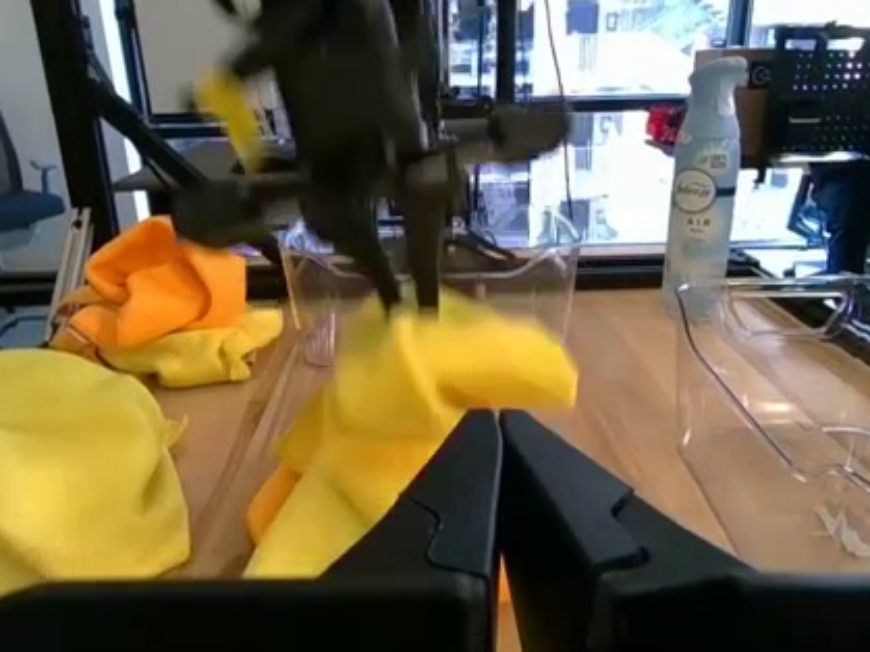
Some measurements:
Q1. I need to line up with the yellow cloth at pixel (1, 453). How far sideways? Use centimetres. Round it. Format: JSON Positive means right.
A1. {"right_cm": -23}

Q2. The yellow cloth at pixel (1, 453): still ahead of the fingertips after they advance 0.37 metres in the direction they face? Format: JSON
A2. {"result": false}

